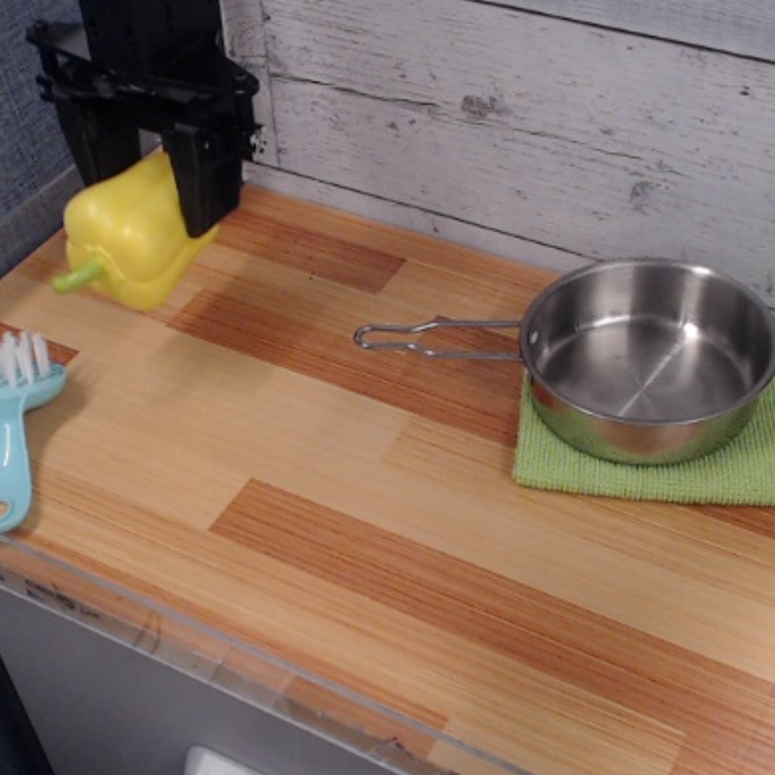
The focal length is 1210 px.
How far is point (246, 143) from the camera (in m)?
0.44
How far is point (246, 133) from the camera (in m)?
0.43
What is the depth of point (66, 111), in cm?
46.0
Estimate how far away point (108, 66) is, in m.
0.44
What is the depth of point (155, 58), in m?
0.43
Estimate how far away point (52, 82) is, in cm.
45.9
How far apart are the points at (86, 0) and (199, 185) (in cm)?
7.4
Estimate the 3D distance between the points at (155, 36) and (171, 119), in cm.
3.2
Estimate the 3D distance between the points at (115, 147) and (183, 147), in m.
0.06
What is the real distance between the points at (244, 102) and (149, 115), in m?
0.04
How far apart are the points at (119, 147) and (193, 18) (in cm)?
6.8
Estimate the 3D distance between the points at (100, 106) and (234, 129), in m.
0.06
